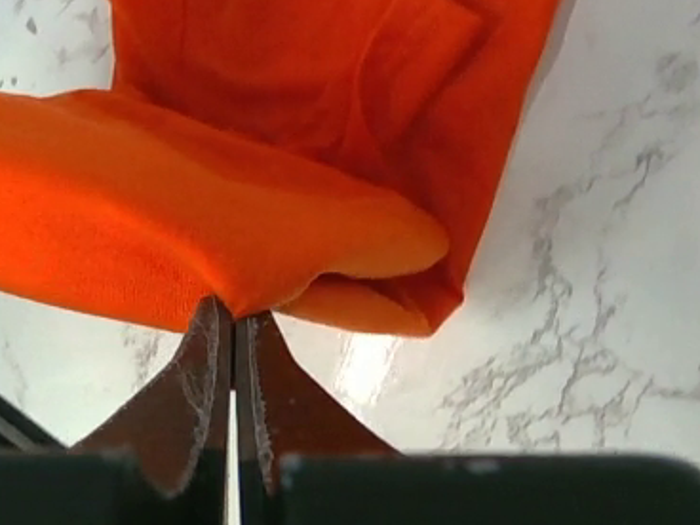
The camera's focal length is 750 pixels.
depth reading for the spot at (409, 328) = 0.29 meters.
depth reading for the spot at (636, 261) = 0.28 meters.
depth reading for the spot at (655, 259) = 0.28 meters.
